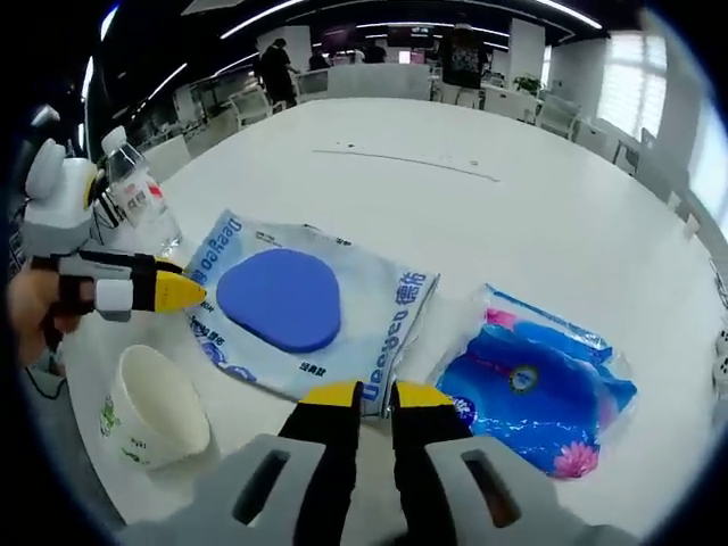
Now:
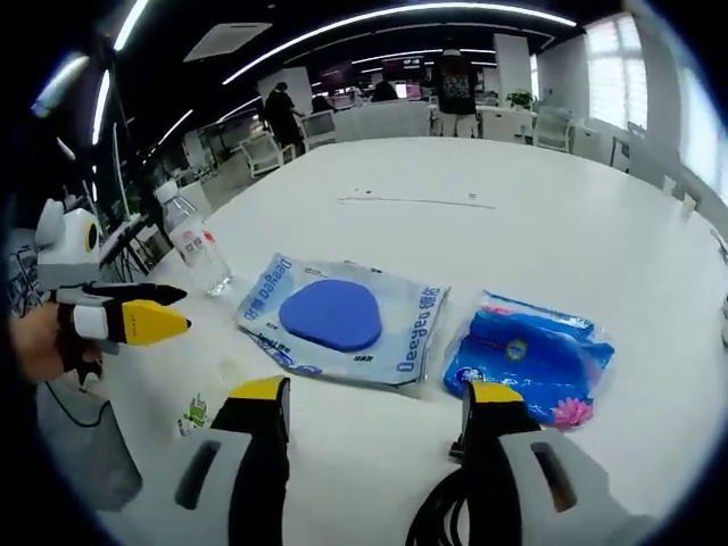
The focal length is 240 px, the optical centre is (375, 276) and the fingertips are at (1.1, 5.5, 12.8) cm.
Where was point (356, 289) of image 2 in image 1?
[315, 265]
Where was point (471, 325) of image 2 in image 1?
[471, 342]
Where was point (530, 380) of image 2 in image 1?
[532, 419]
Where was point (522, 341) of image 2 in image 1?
[532, 368]
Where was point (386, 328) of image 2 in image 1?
[346, 326]
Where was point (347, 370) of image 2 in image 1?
[289, 382]
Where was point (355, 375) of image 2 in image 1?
[297, 394]
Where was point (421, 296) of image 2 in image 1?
[399, 284]
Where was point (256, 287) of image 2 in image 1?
[198, 254]
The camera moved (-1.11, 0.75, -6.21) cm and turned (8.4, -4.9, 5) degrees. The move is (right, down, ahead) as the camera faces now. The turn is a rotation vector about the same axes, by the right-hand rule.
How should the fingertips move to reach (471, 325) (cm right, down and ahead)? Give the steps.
Match in image 1: (471, 342)
Lens distortion: small
With the camera's turn undone = (471, 342) rotated by (-8.4, 4.9, -5) degrees = (509, 375)
Parallax in y = 375 - 325 = 50 px
Pixels from centre = 375 - 276 = 99 px
Depth = (focal length * move down - pixels from centre * move ahead) / parallax = (240 * 0.75 - 99 * (-6.21)) / 50 = (180 - (-614.79)) / 50 = 794.79 / 50 = 15.9 cm
Right of the camera: about 6.9 cm
Down from the camera: about 3.5 cm
From the fingertips = (right, down, depth) - fingertips = (6.9, 3.5, 15.9) - (1.1, 5.5, 12.8) = (5.8, -2.0, 3.1) cm
If I closed now, would that point be between the fingertips? no
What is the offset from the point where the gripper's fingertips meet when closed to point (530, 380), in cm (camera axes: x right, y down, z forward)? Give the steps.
Match in image 1: (532, 419)
Lens distortion: too large to triangulate
Estimated depth: about 13.8 cm
Right of the camera: about 11.5 cm
Down from the camera: about 7.7 cm
From the fingertips = (right, down, depth) - fingertips = (11.5, 7.7, 13.8) - (1.1, 5.5, 12.8) = (10.4, 2.2, 1.0) cm
If I closed now, would that point be between the fingertips? no
